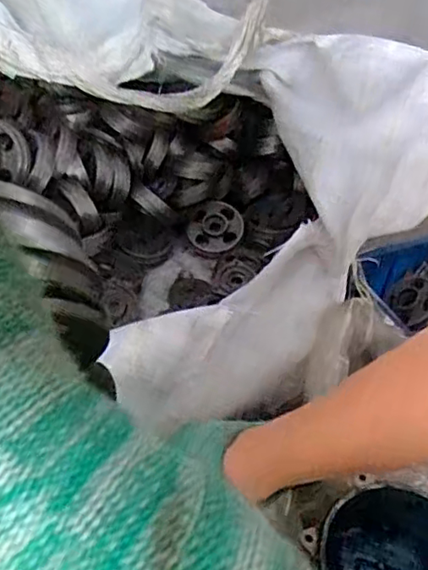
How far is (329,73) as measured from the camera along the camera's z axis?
2.808 ft

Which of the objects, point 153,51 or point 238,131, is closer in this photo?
point 153,51

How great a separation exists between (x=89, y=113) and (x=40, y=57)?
10.0cm

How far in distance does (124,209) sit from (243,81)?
0.270 meters

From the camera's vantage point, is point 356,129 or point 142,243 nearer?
point 356,129

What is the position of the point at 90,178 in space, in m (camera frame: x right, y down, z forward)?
(-0.169, -0.147, 0.823)

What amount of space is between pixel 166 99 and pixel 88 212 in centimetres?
18.1

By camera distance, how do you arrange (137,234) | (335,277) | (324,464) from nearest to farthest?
(324,464), (335,277), (137,234)

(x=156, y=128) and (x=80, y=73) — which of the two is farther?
(x=156, y=128)

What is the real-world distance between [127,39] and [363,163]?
36.1 cm

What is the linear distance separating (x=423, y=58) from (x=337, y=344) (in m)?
0.460

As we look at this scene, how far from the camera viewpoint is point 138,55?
810 mm

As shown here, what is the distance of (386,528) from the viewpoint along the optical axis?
0.565 m

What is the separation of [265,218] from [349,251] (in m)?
0.229

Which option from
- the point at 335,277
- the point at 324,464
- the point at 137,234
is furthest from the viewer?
the point at 137,234

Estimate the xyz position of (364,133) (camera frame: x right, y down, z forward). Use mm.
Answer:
(192, -195, 752)

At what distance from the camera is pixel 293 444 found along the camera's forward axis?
0.394 meters

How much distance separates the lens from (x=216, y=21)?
1.098 meters

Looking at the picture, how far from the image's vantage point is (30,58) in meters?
0.762

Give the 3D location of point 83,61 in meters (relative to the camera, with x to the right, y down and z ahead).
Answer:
(-0.174, -0.299, 0.798)

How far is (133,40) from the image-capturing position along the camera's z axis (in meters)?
0.804

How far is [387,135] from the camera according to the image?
2.431ft

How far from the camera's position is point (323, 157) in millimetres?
746
